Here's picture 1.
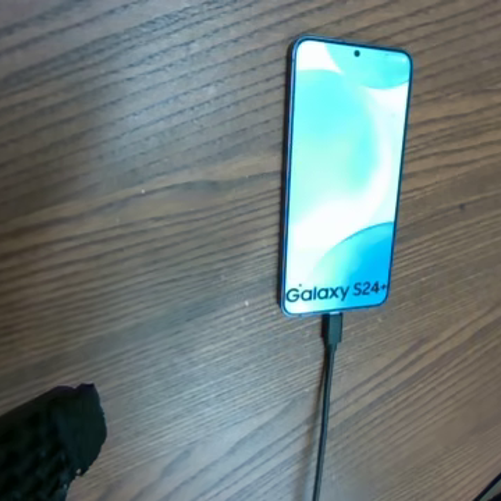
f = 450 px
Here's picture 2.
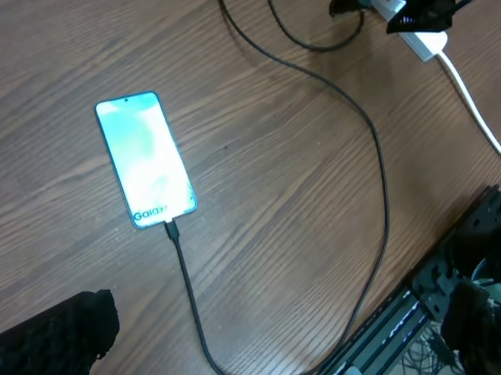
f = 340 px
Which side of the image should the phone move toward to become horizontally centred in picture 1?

left

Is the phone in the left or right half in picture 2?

left

